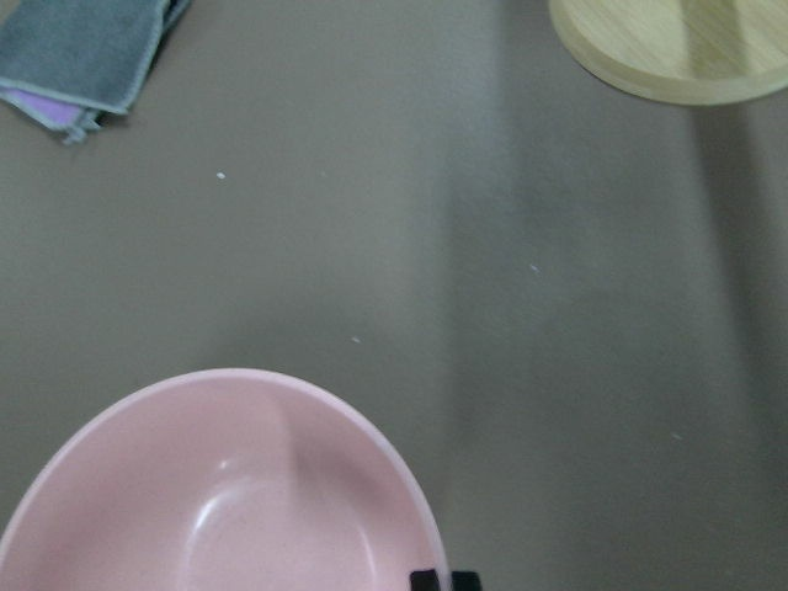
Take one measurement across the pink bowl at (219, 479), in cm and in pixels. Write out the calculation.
Actual size ≈ 12.0 cm
Edge pixels: (36, 480), (414, 480)
Size in pixels = 414 - 36 = 378 px
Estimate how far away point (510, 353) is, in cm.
25.9
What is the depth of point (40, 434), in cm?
29.6
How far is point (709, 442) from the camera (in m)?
0.23
